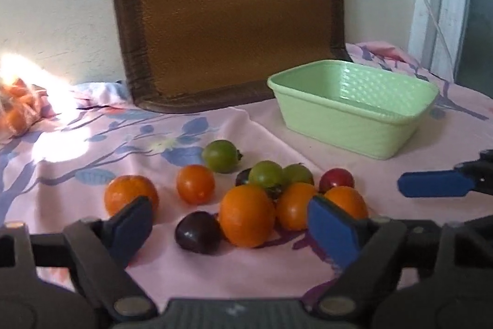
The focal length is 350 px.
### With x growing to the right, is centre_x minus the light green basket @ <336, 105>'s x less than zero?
Yes.

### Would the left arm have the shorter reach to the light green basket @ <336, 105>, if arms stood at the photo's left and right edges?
No.

